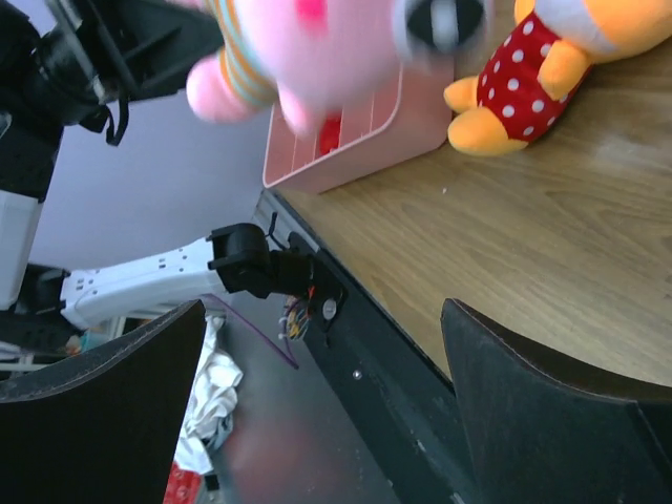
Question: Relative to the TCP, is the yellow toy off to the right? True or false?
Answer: true

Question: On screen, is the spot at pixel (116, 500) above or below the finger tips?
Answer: below

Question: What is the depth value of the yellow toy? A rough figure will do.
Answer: ~12 inches

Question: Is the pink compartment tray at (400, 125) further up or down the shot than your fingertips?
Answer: up

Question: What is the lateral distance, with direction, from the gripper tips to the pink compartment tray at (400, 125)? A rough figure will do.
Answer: right: 3 inches

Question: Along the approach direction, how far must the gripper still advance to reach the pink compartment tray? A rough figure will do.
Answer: ~10 inches

